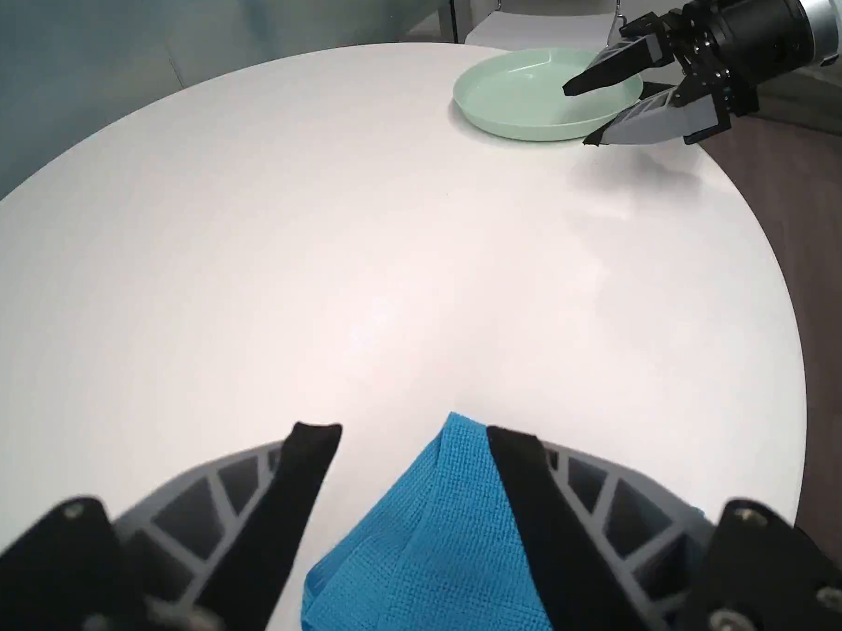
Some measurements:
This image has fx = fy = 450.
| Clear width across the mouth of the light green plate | 16.9 cm |
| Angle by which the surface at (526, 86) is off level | 3° |
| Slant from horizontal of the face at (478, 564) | 29° |
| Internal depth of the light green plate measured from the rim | 1.7 cm |
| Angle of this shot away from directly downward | 41° |
